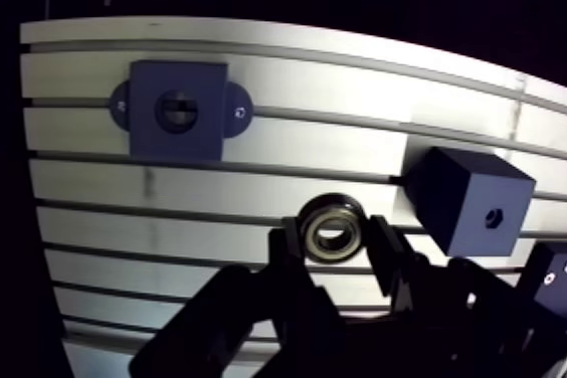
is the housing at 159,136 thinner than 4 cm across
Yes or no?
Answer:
No.
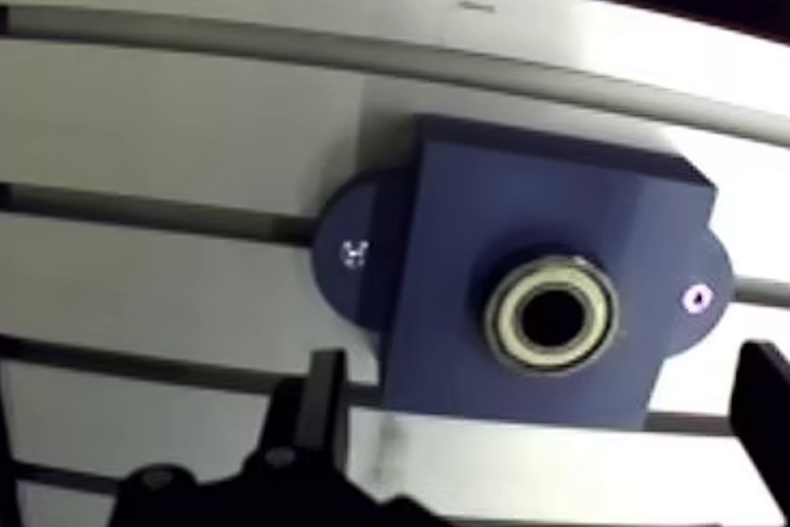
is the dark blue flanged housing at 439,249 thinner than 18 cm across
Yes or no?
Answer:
Yes.
